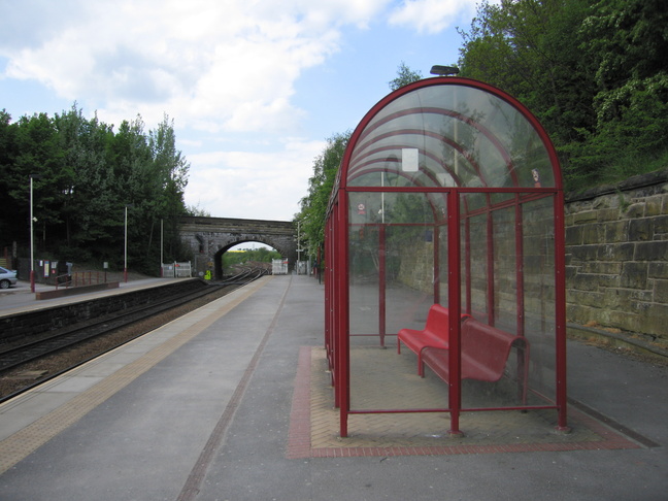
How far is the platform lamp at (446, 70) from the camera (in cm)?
551.2
